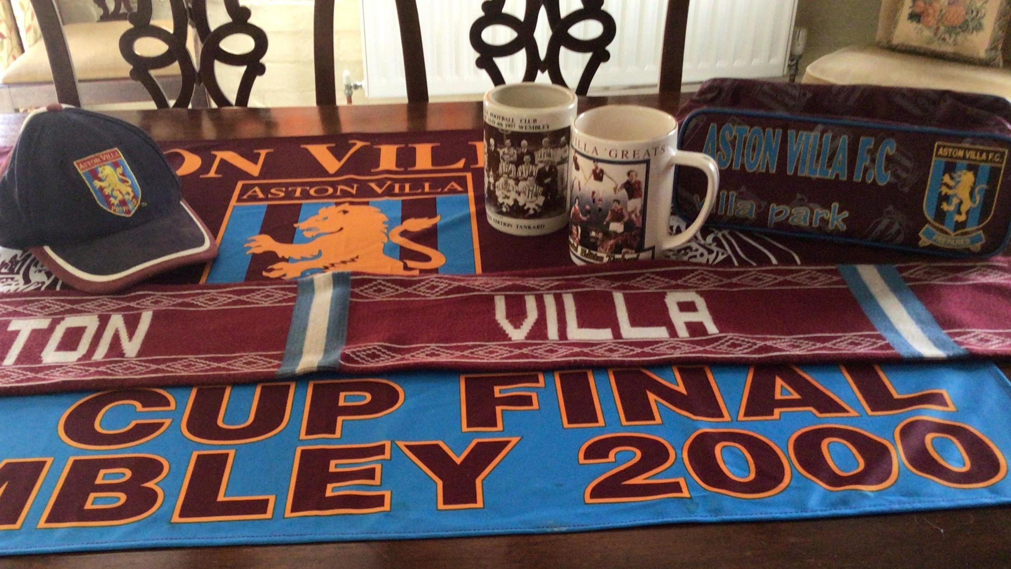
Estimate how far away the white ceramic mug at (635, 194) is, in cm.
69.5
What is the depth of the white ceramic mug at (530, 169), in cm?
76.8
